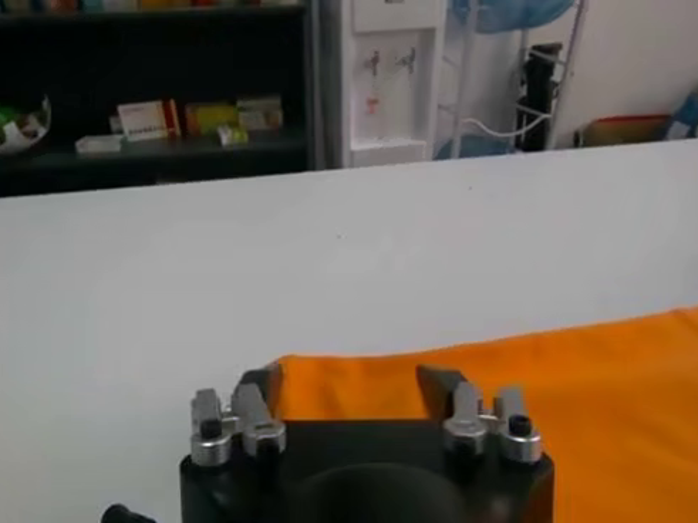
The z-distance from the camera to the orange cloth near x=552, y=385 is 23.6 cm.
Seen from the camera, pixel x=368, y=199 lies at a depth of 40.0 cm.
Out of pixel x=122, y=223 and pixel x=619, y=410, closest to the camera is pixel x=619, y=410.
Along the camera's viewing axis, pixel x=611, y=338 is 26.2 cm out.
